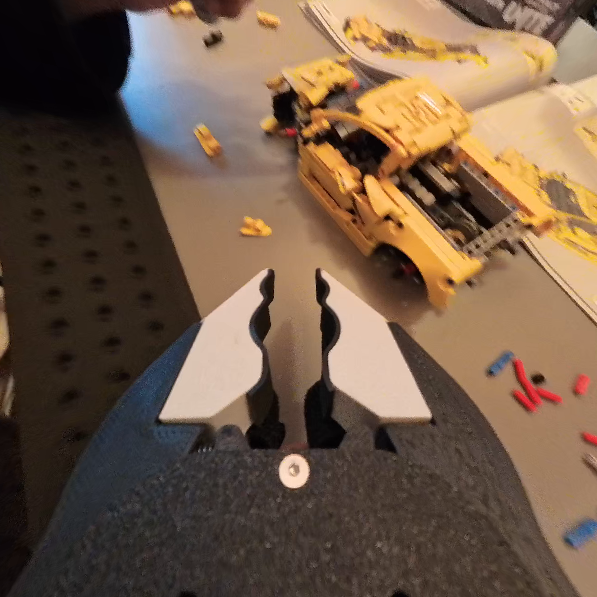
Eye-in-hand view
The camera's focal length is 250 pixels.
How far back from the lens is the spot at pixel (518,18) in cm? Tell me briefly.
The camera is 31.7 cm from the spot at pixel (518,18).
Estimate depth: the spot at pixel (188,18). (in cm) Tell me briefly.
I'd estimate 30.5 cm.
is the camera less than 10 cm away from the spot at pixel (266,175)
No
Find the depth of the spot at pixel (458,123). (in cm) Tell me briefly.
17.4 cm.
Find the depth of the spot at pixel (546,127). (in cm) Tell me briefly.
It's about 26.5 cm away.
